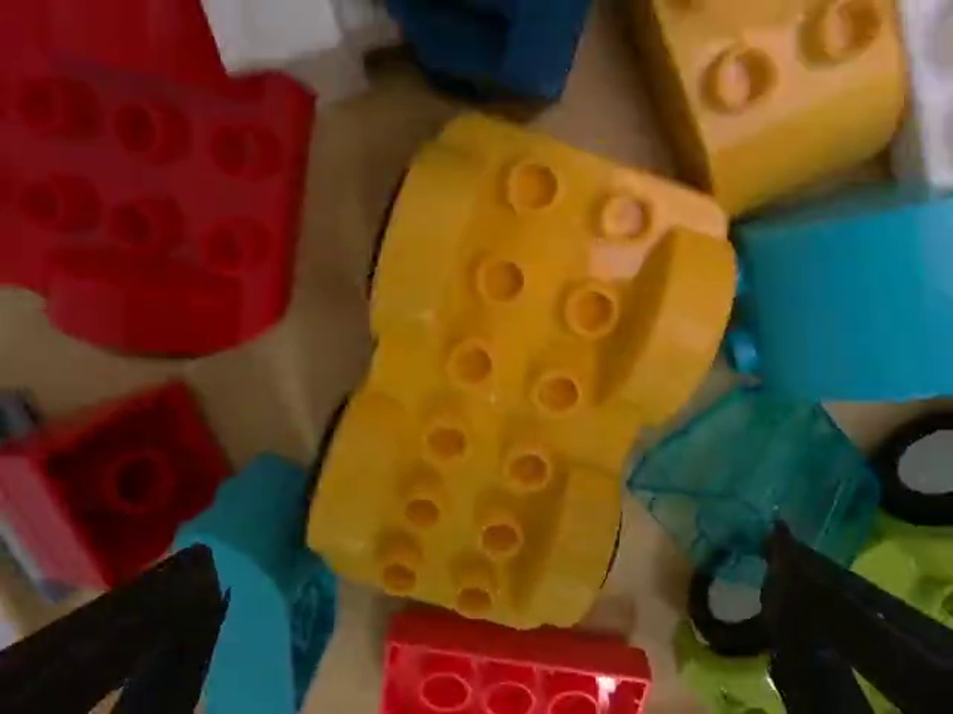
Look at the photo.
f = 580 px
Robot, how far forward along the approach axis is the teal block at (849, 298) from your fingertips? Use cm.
2 centimeters
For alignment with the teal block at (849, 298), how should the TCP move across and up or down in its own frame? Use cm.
right 6 centimeters and up 4 centimeters
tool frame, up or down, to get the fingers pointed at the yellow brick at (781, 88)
up
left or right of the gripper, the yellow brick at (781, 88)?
right
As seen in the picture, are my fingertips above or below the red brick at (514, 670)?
above
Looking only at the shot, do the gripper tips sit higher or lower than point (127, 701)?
higher
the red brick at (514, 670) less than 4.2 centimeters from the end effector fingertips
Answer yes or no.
no
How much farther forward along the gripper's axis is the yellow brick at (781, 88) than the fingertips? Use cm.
3 centimeters
